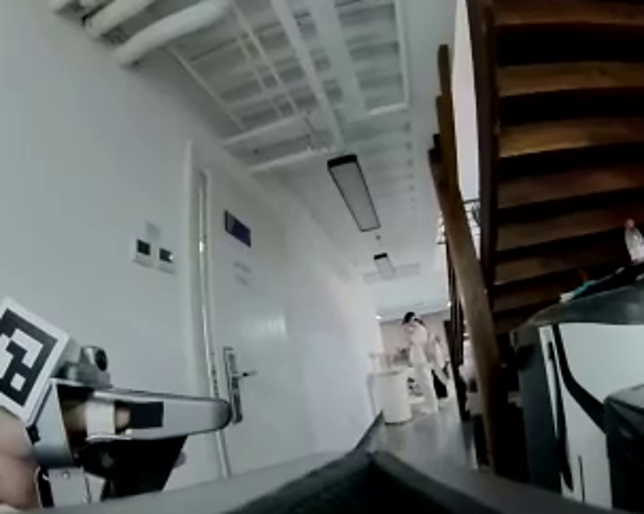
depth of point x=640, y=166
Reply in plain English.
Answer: Point x=640, y=166 has a depth from the camera of 1.26 m.
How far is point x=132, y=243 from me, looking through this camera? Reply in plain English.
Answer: From the lens, point x=132, y=243 is about 1.10 m away.
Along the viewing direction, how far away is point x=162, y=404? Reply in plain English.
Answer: From the look of it, point x=162, y=404 is 0.21 m from the camera.
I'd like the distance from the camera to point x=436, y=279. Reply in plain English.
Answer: Point x=436, y=279 sits 4.53 m from the camera.
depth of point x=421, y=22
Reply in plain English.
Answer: Point x=421, y=22 lies at roughly 1.26 m from the camera.
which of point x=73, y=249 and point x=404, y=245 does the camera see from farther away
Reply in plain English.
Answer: Of point x=73, y=249 and point x=404, y=245, the more distant from the viewpoint is point x=404, y=245.
